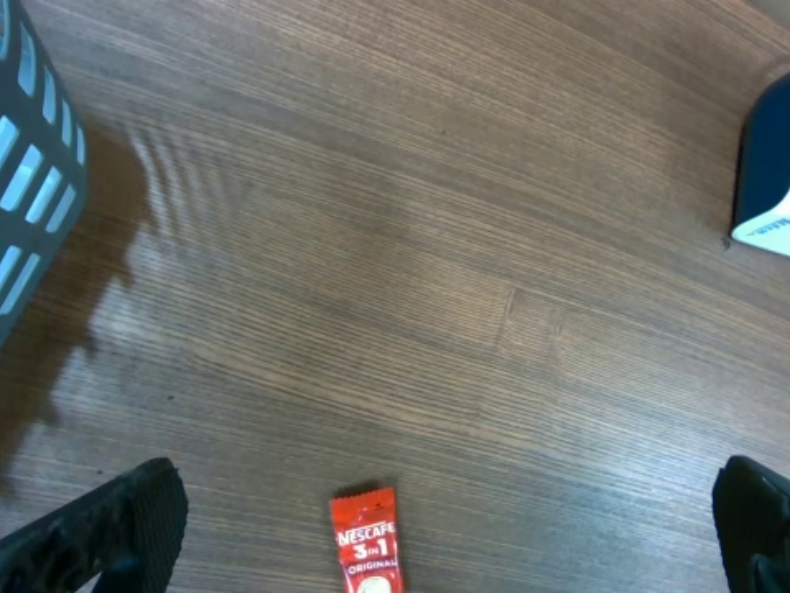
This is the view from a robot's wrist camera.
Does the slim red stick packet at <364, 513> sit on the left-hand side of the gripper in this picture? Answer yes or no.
Yes
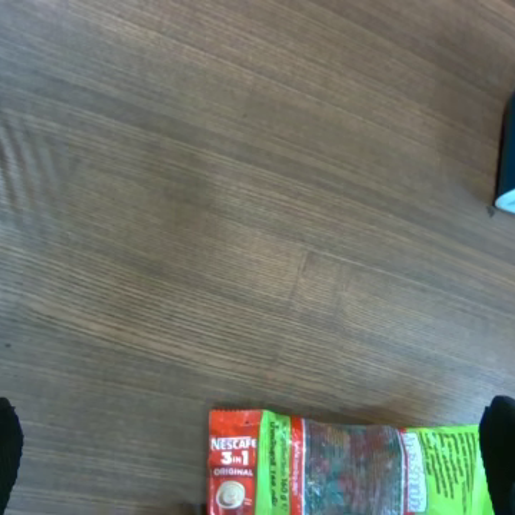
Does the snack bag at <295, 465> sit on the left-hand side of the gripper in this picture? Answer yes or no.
No
